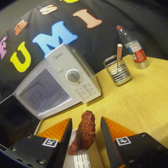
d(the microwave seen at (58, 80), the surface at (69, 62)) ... 76 mm
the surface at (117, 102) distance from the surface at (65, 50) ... 231 mm
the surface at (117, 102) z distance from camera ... 231 mm
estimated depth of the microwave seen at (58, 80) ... 267 mm
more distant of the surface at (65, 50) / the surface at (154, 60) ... the surface at (154, 60)
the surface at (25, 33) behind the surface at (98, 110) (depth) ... 335 mm
